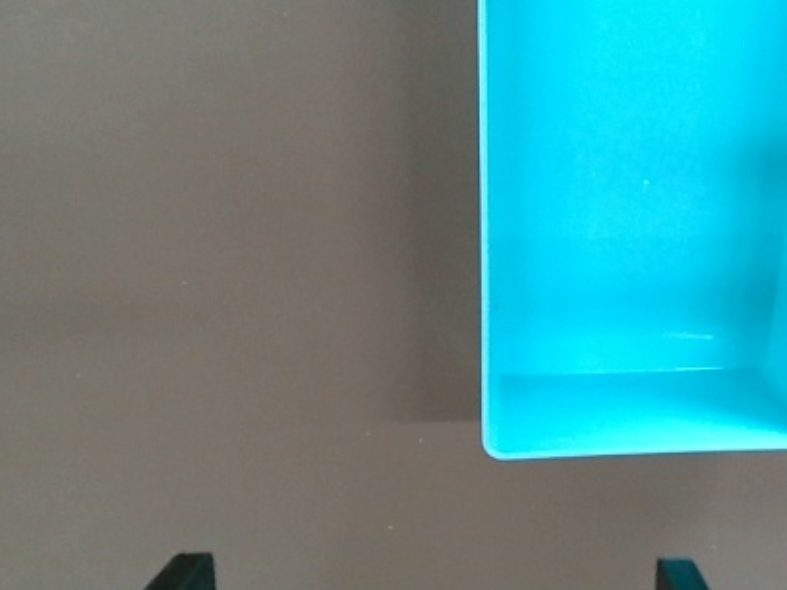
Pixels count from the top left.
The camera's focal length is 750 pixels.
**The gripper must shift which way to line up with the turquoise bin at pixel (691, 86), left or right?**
Right

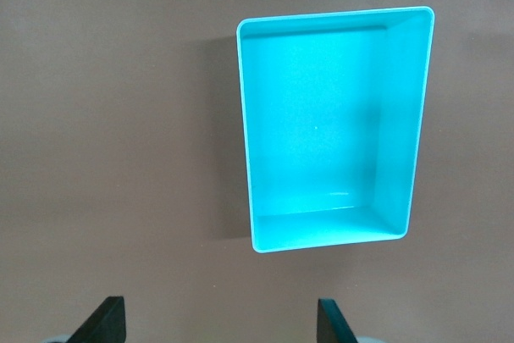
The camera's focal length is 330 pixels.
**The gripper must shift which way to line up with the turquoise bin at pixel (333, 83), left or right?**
Right

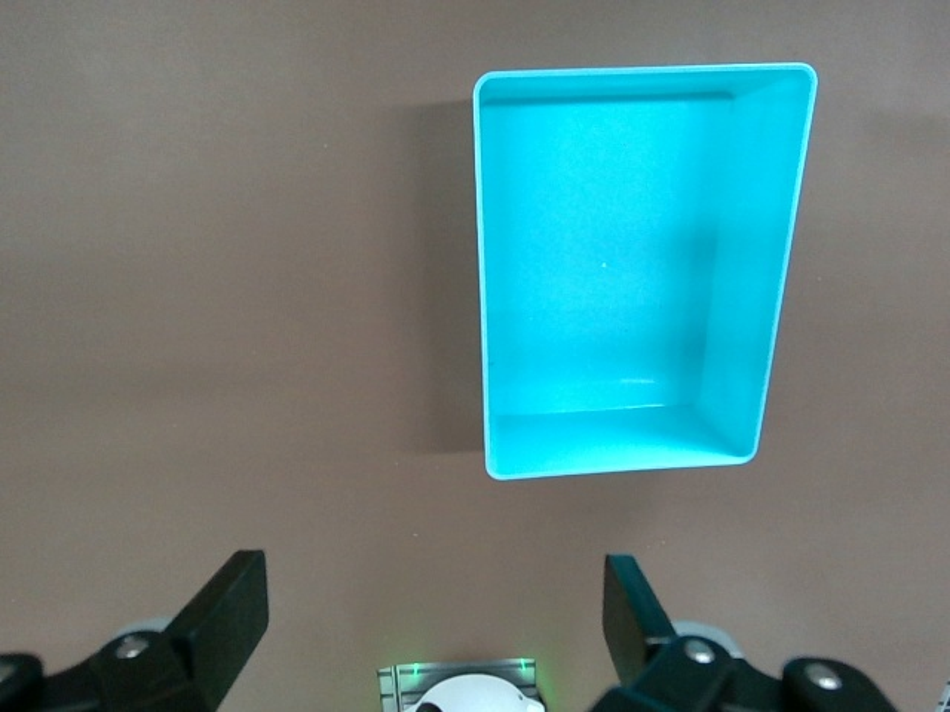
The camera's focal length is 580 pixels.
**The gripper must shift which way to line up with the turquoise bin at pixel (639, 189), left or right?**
Right

